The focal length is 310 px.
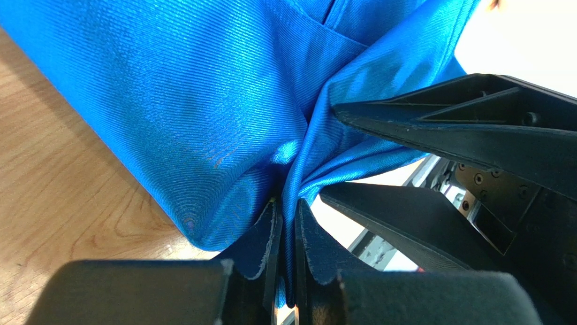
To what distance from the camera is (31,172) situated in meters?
0.073

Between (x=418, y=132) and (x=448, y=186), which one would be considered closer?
(x=418, y=132)

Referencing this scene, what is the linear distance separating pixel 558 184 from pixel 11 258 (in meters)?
0.158

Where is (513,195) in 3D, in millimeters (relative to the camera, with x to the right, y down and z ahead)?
(101, 15, 134)

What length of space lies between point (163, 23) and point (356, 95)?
0.099 m

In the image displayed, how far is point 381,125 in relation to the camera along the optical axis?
0.427 ft

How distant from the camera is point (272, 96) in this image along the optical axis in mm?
115

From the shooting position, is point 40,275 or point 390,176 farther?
point 390,176

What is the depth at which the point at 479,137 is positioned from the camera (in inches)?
4.25

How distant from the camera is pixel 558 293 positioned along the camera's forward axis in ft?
0.375

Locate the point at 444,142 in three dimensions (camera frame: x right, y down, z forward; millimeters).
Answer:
(60, -8, 117)

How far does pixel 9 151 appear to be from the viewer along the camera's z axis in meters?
0.068

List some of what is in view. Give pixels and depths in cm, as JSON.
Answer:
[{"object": "napkin", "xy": [196, 86], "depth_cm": 9.4}]

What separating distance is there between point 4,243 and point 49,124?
1.26 inches

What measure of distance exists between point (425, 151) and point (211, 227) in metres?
0.092

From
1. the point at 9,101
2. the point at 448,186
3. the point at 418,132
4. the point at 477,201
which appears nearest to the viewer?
the point at 9,101

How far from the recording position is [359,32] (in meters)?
0.148

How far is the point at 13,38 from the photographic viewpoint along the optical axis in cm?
6.1
